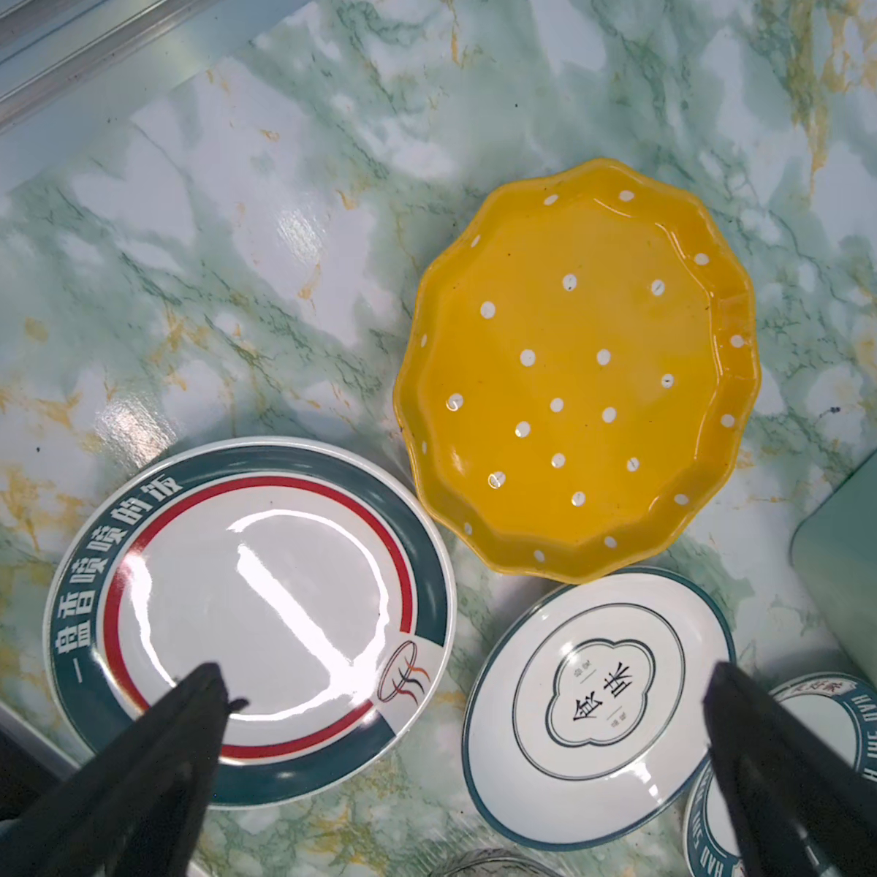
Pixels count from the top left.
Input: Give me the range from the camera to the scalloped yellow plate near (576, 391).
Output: That's 26.3cm.
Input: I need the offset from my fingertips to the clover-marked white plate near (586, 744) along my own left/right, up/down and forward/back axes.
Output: Should be 8.2cm right, 23.6cm down and 12.9cm forward.
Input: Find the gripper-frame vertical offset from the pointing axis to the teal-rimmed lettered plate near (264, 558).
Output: The gripper should go 8.6cm down.
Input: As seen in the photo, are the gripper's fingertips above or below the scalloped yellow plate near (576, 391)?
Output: In the photo, the gripper's fingertips are below the scalloped yellow plate near (576, 391).
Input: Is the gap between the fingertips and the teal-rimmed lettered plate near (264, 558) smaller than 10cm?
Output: no
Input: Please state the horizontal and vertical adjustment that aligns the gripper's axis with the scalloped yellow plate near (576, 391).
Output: Shift 6.4cm right and 2.3cm down.
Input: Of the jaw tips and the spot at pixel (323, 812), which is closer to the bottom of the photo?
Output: The spot at pixel (323, 812) is nearer the bottom of the photo than the jaw tips.
